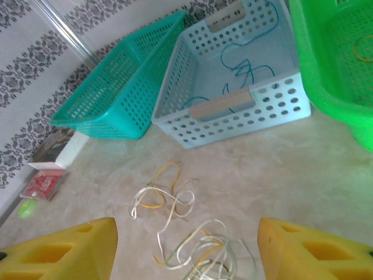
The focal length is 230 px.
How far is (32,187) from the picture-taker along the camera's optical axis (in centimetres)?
58.4

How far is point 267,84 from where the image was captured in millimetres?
247

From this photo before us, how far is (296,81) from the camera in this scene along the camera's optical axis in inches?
9.70

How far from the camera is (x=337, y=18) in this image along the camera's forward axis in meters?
0.379

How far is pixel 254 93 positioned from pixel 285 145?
79 mm

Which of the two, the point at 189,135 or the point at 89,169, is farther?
the point at 89,169

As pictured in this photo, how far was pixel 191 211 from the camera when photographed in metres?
0.297

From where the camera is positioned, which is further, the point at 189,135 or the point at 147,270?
the point at 189,135

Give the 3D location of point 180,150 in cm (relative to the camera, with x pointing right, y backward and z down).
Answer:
(-1.0, -38.6, 1.3)

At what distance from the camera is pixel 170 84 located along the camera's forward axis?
398 mm

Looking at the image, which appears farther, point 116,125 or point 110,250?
point 116,125

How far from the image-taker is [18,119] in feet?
2.150

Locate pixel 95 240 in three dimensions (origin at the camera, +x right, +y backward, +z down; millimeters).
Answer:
(-29, -74, 32)

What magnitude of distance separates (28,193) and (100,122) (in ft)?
1.086

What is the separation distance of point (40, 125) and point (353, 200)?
78.4 centimetres

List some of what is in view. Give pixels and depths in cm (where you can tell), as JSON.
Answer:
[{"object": "red box", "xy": [44, 183], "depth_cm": 56.2}, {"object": "dark blue cable", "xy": [244, 66]}, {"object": "light blue basket", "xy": [233, 119], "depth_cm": 30.8}, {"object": "green basket", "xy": [326, 94], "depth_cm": 18.2}]

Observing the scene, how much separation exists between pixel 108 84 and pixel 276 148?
0.507m

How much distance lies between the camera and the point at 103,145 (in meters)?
0.547
